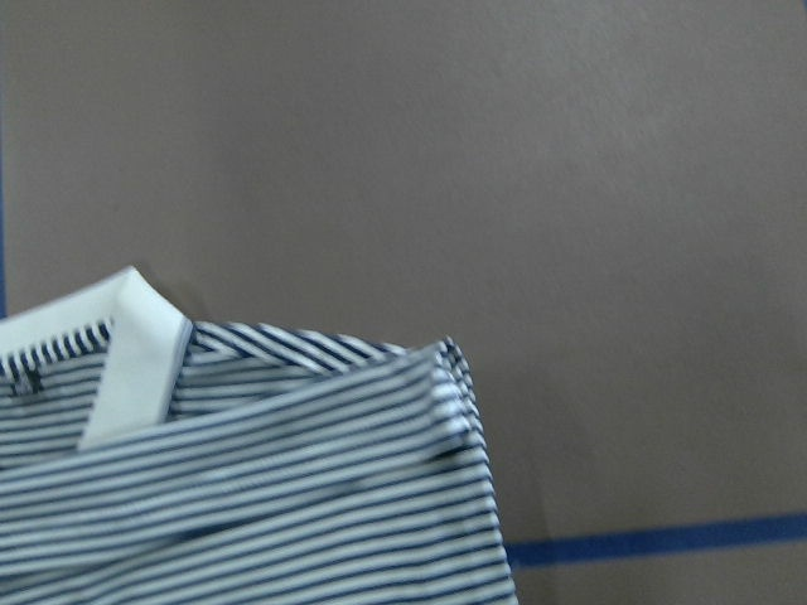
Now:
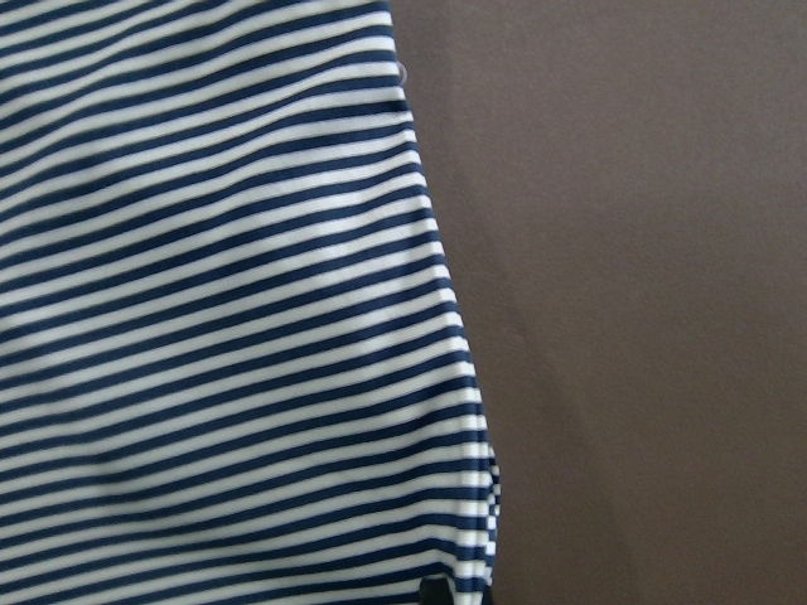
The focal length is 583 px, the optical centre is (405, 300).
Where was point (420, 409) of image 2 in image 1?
out of view
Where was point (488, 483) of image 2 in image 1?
out of view
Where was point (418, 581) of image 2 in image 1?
out of view
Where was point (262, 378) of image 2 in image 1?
out of view
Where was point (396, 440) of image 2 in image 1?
out of view
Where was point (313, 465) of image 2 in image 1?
out of view
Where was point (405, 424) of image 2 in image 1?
out of view
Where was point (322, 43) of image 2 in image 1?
out of view
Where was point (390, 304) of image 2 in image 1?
out of view
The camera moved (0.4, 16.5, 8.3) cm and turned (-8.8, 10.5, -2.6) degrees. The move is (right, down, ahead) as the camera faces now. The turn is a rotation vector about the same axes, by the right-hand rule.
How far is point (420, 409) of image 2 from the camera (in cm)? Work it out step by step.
Same point in image 1: out of view, so can't triangulate
Estimated depth ≈ 14.8 cm
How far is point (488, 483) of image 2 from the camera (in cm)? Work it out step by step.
Same point in image 1: out of view, so can't triangulate
Estimated depth ≈ 14.2 cm
